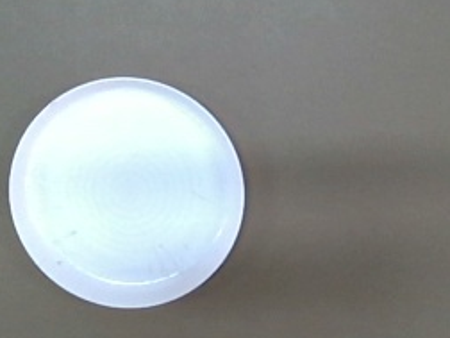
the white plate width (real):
18.5 cm
